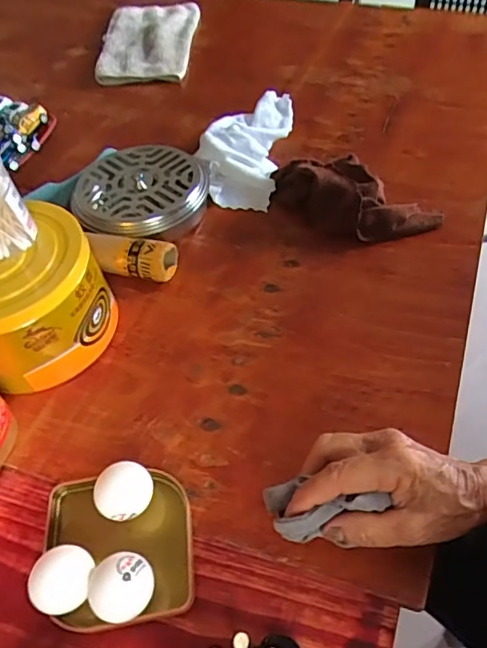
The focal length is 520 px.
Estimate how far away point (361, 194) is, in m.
0.526
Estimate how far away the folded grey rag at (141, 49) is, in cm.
84.4
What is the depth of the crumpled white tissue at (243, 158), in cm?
63.4
